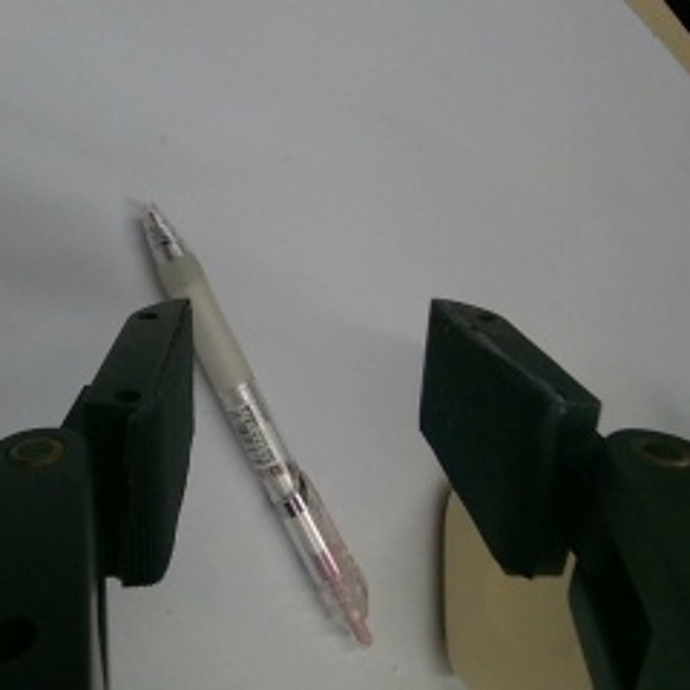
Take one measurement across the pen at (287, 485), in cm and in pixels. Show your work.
True span ≈ 15.2 cm
Edges: (141, 206), (370, 644)
Span in pixels = √((370 − 141)² + (644 − 206)²) = 494 px
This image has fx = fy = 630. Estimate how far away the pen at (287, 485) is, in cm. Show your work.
Depth = focal length × true span ÷ span in pixels = 630 × 15.2 ÷ 494 = 19.4 cm
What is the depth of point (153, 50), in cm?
18.2
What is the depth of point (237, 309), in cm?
19.0
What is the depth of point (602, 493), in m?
0.07
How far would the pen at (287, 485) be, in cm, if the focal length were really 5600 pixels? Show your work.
Depth = focal length × true span ÷ span in pixels = 5600 × 15.2 ÷ 494 = 172.3 cm
